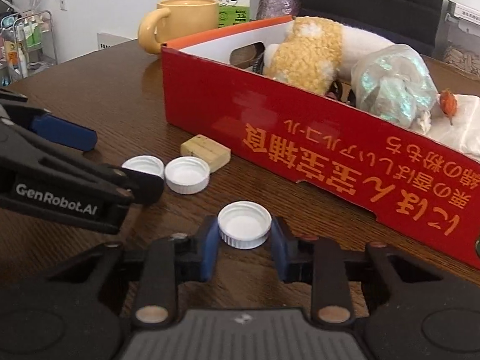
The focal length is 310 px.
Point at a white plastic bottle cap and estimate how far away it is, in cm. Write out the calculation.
Pixel: (244, 222)
Edge pixels: (238, 249), (248, 201)
Size in the image = sqrt((248 - 238)^2 + (249 - 201)^2) = 49 px
Physical size: about 2.6 cm
Distance from the camera = focal length * physical size / size in the image = 310 * 2.6 / 49 = 16.4 cm
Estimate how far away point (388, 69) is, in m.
0.184
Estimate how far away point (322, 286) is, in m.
0.067
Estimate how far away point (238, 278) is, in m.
0.150
